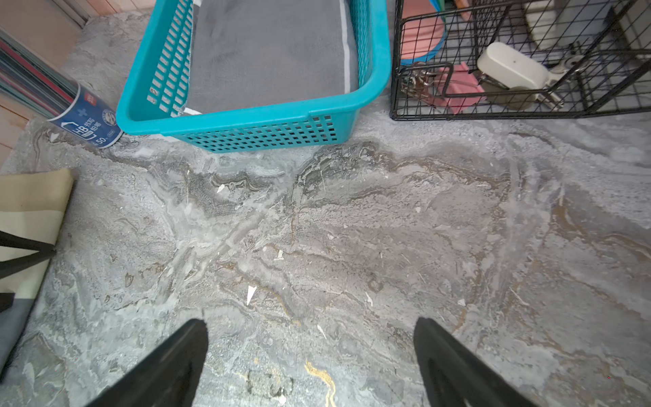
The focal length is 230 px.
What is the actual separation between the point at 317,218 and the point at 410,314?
0.422ft

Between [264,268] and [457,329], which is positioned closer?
[457,329]

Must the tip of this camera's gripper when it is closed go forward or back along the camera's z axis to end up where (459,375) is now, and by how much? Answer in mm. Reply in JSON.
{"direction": "back", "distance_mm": 22}

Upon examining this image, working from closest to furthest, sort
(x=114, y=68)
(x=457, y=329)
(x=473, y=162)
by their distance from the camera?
(x=457, y=329), (x=473, y=162), (x=114, y=68)

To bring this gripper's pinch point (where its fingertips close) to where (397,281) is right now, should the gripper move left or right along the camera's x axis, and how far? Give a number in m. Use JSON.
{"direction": "right", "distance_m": 0.079}

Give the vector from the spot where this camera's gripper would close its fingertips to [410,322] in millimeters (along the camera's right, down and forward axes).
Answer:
(87, 53, 116)

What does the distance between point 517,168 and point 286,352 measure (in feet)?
0.96

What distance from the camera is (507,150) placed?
24.1 cm

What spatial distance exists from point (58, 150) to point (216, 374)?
0.49 m

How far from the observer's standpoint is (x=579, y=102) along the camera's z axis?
0.770 ft

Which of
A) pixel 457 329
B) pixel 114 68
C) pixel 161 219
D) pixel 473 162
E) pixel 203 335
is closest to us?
pixel 203 335

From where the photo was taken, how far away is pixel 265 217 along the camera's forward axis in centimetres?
28.0

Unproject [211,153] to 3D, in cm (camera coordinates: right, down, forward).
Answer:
(-15.4, -6.6, 33.4)

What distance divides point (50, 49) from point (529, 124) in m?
0.90

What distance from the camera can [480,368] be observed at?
0.226 ft

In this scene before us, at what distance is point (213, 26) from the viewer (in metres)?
0.32

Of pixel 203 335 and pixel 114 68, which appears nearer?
pixel 203 335

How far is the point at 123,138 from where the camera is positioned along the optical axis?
0.39 metres

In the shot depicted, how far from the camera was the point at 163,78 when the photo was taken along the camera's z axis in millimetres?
277

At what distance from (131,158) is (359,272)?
0.39 m

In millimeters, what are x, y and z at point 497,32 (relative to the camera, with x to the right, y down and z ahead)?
(224, -194, 280)

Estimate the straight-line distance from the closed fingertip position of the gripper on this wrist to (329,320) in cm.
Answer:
14.5

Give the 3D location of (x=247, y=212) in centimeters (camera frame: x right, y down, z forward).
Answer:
(-8.7, 1.3, 28.8)

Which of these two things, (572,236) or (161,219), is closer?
(572,236)

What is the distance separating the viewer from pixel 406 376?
19.9 centimetres

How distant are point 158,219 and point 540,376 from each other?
434 millimetres

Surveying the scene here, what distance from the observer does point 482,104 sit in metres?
0.25
